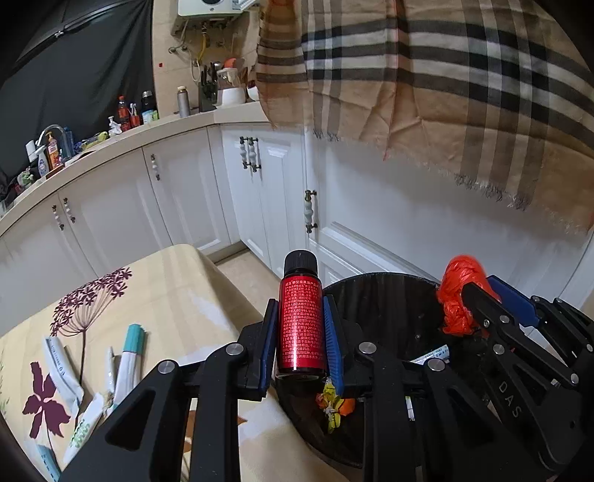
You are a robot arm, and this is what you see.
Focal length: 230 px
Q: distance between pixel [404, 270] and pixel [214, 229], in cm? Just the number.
94.7

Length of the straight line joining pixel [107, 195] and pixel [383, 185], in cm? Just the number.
98.6

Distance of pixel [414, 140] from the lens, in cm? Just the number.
24.0

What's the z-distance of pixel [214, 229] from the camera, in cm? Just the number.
110.6

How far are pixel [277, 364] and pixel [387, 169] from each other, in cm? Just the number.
36.2

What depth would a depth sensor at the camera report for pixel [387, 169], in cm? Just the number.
35.9

